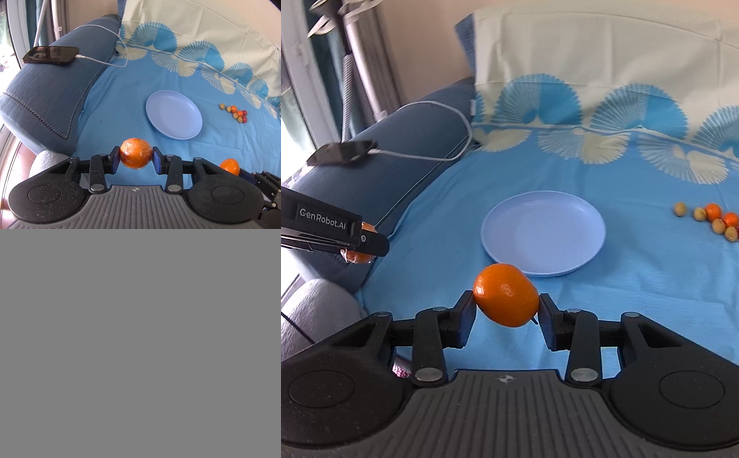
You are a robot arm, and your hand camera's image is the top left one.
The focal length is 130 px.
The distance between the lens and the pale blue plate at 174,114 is 0.41 meters.
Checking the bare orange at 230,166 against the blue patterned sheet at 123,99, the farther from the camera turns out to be the blue patterned sheet.
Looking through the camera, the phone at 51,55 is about 0.25 meters away.
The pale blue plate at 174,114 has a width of 0.19 meters.
